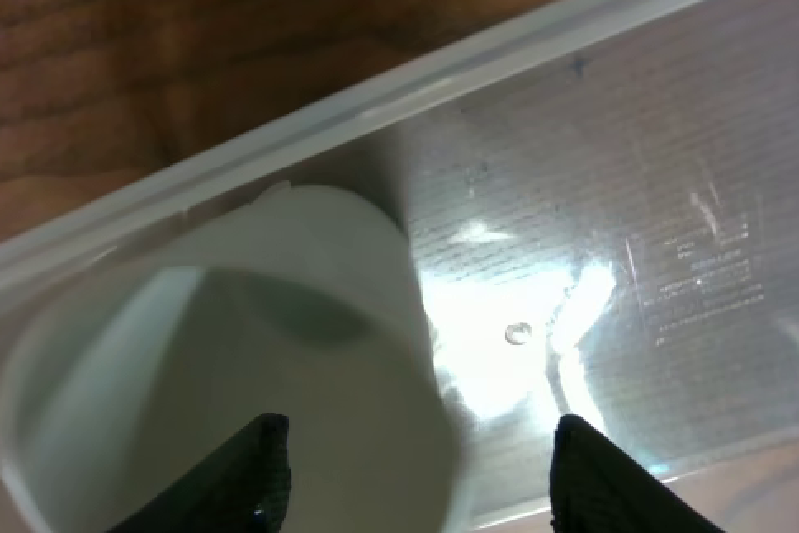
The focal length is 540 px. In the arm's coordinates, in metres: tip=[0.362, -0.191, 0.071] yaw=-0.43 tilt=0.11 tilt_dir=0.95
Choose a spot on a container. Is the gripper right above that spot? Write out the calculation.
Container: pixel (705, 203)
Where the gripper would land: (410, 282)
Gap right in the image ~ 0.089 m
Gap up in the image ~ 0.025 m
Image right, in the arm's axes = (cos(yaw), sin(yaw)) = (cos(-0.43), sin(-0.43)) = (0.909, -0.417)
Image up, in the arm's axes = (-sin(yaw), cos(yaw)) = (0.417, 0.909)
Move = gap right * image right + gap up * image up = 0.089 * (0.909, -0.417) + 0.025 * (0.417, 0.909) = (0.091, -0.014) m
Goal = tip + move = (0.362, -0.191) + (0.091, -0.014) = (0.453, -0.205) m
Length of the move = sqrt(0.091**2 + (-0.014)**2) = 0.092 m
Lined up (within 0.02 m)? 0.092 >= 0.02, so no
